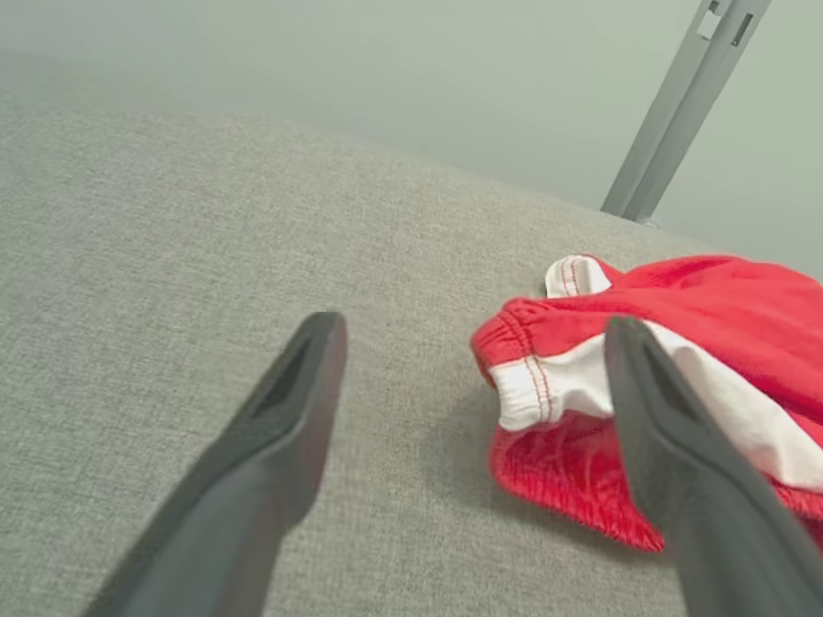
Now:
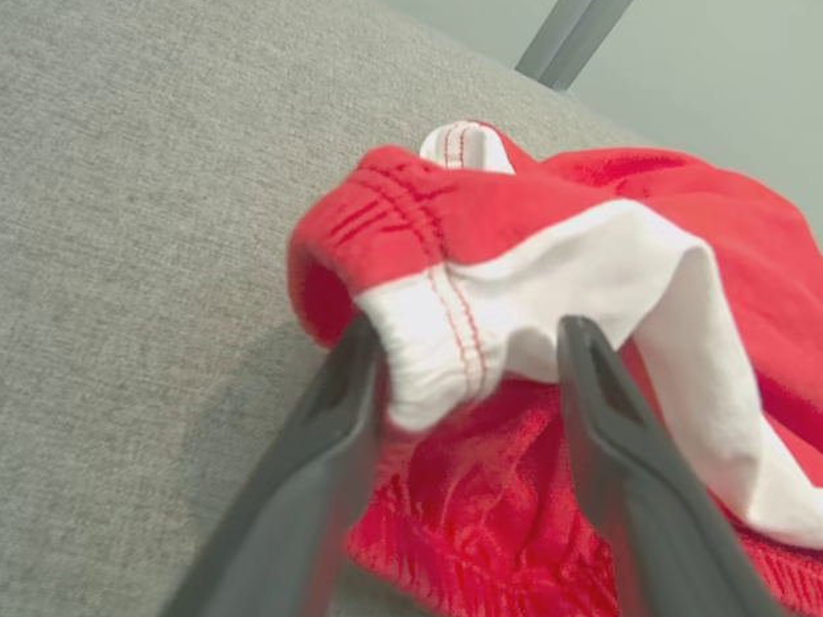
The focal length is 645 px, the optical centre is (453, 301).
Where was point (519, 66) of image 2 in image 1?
[606, 203]
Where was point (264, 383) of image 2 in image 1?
[478, 419]
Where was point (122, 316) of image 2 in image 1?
[398, 386]
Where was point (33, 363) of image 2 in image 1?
[363, 410]
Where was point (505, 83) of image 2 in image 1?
[596, 223]
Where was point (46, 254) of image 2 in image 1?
[354, 356]
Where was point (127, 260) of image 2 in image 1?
[393, 357]
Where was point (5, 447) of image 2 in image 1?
[360, 450]
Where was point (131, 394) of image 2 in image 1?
[412, 425]
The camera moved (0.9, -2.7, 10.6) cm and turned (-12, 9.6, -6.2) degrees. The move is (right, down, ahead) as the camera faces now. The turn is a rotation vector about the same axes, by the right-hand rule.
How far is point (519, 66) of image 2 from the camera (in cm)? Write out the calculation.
Match in image 1: (606, 203)
Lens distortion: small
Without the rotation = (606, 203) rotated by (12, -9.6, 6.2) degrees = (517, 75)
Disparity in y = 75 - 66 = 9 px, too small to triangulate
Depth by eye ~ 67.9 cm
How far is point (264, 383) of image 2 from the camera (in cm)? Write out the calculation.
Match in image 1: (478, 419)
Lens distortion: small
Without the rotation = (478, 419) rotated by (12, -9.6, 6.2) degrees = (364, 279)
Disparity in y = 279 - 383 = -104 px
Pixels from centre = 279 - 301 = -22 px
Depth = (focal length * move down - pixels from centre * move ahead) / disparity = (645 * (-2.7) - (-22) * 10.6) / (-104) = (-1741.5 - (-233.2)) / (-104) = -1508.3 / (-104) = 14.5 cm
